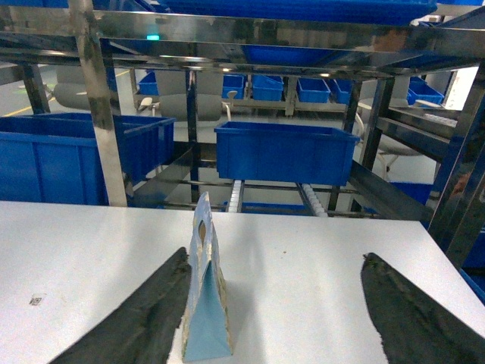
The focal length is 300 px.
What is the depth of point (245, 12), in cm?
46.9
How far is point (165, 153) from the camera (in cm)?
117.8
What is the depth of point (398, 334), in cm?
7.9
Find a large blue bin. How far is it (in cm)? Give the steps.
Pixel: (260, 152)
Edges: (217, 149), (352, 157)
Span in the image = √((352 − 217)² + (157 − 149)²) = 135 px
Actual span ≈ 44.3 cm
Depth = focal length × actual span ÷ span in the image = 300 × 44.3 ÷ 135 = 98.4 cm
